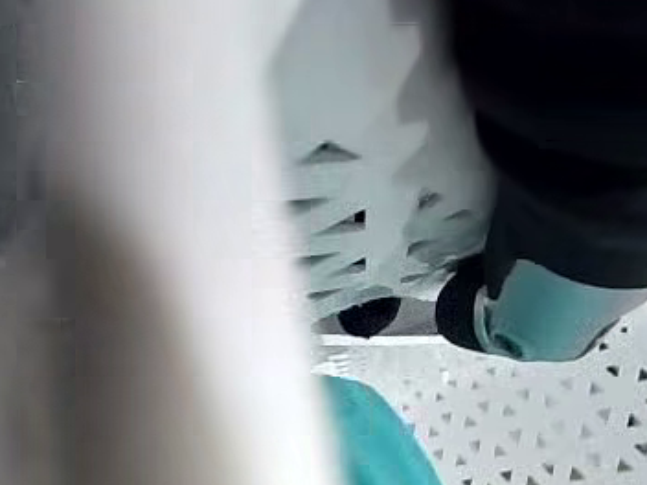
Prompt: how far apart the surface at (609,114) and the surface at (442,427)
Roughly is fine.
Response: My estimate is 8 inches.

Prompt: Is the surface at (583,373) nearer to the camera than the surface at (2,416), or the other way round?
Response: The surface at (2,416) sits closer.

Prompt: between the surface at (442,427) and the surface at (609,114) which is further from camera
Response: The surface at (442,427) is farther.

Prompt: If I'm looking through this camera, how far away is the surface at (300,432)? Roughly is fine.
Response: It's 3 inches away.

